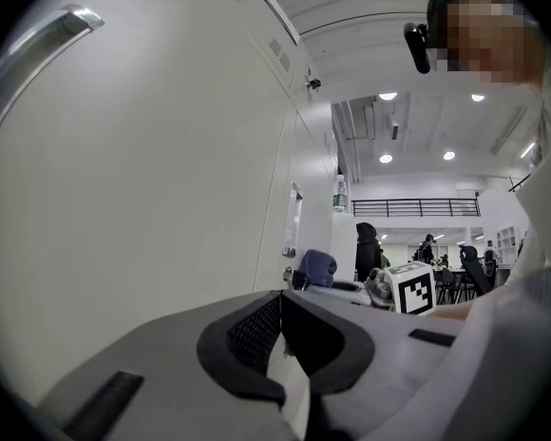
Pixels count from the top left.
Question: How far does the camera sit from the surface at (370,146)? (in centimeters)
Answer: 417.3

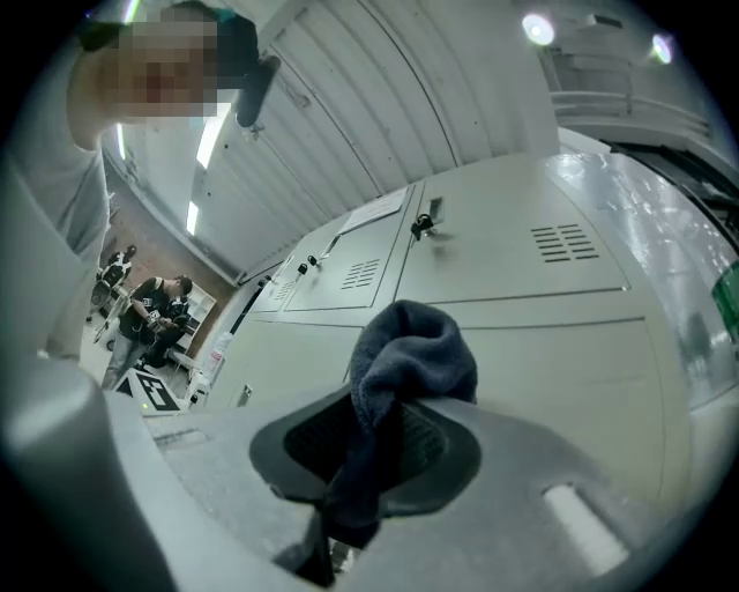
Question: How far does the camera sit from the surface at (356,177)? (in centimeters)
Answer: 150.8

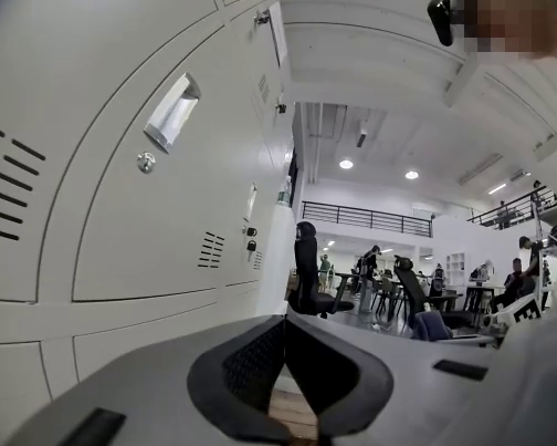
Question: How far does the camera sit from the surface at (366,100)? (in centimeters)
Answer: 134.2

